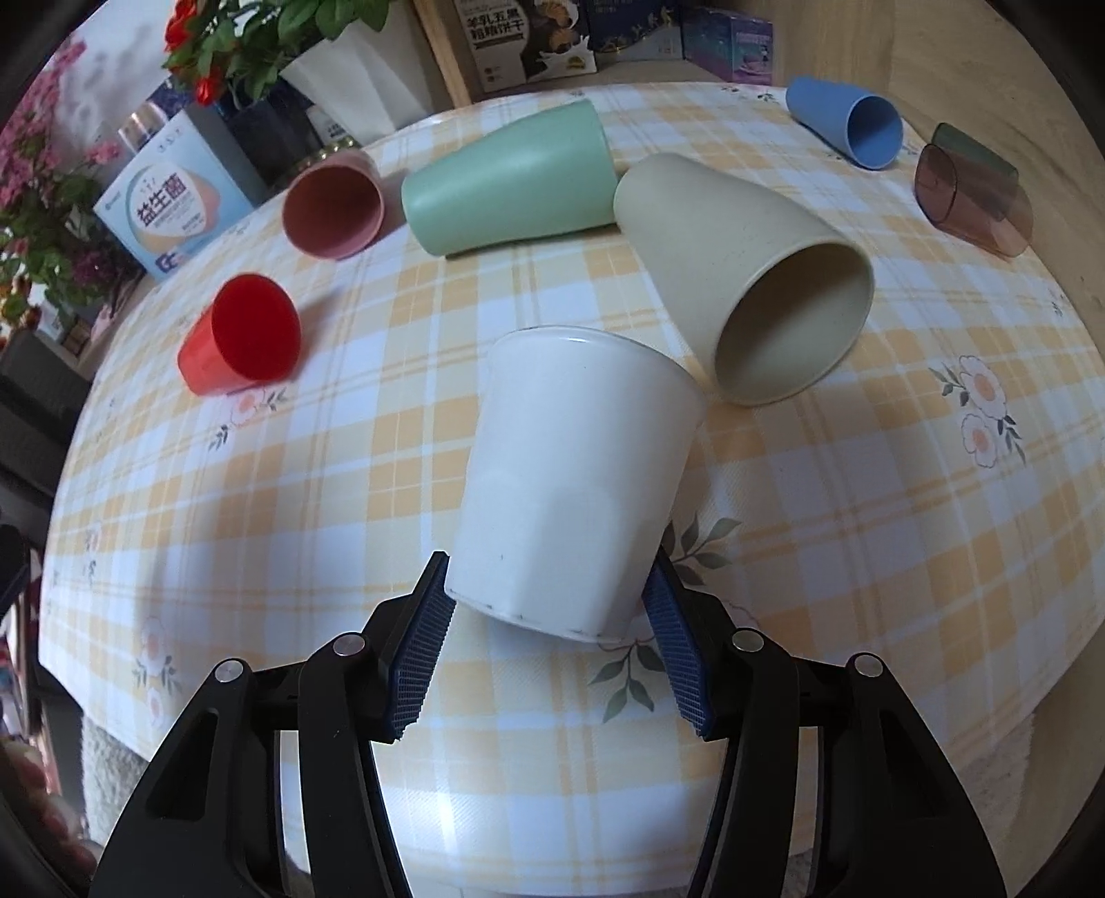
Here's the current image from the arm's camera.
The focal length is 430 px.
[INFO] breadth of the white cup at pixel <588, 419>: 5.1 centimeters.
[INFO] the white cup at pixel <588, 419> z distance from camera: 9.0 centimeters.
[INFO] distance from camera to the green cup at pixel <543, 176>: 16.5 centimeters.
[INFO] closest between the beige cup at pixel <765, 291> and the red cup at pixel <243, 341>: The beige cup.
